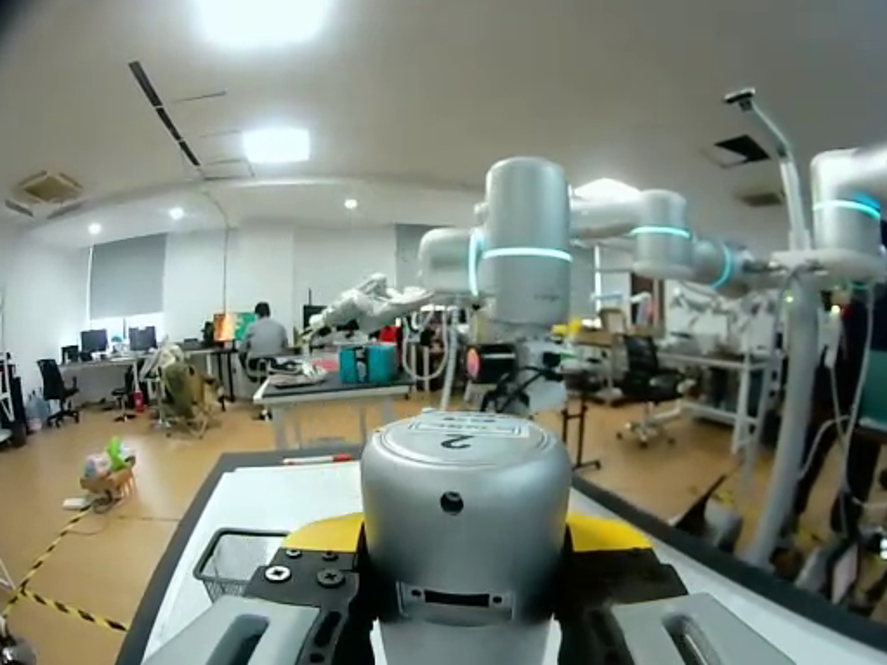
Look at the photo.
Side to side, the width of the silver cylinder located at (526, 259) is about 0.091 metres.
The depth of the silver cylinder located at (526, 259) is 0.364 metres.
